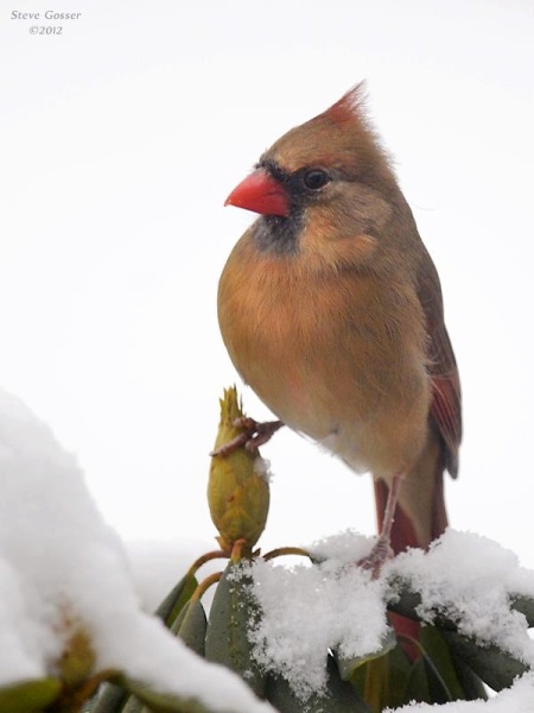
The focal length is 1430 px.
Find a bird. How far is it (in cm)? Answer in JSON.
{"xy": [345, 319], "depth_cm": 41.4}
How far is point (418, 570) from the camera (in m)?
0.342
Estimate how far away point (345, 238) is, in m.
0.428
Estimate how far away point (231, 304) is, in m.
0.430
